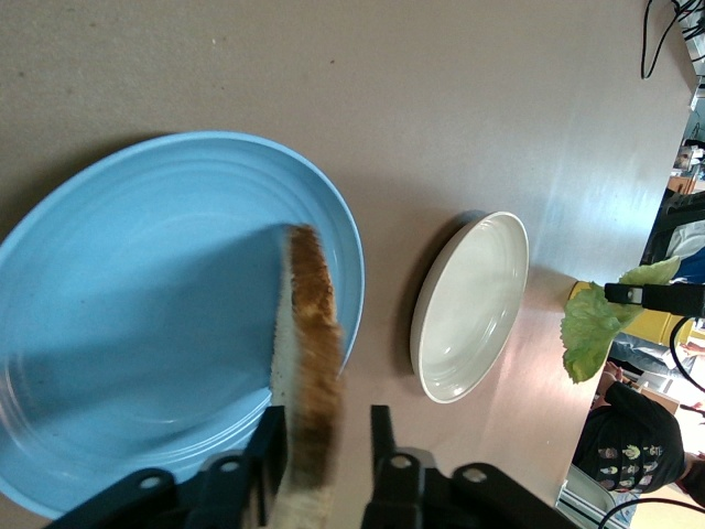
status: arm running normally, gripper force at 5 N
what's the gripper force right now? the gripper force is 5 N.
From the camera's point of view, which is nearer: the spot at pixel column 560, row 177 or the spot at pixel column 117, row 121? the spot at pixel column 117, row 121
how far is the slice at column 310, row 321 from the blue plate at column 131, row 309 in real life 3.7 inches
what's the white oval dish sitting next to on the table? it's next to the big blue plate.
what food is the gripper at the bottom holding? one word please bread
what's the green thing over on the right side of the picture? a lettuce leaf
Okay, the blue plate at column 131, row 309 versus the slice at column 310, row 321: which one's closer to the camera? the slice
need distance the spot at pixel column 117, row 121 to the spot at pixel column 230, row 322 4.5 inches
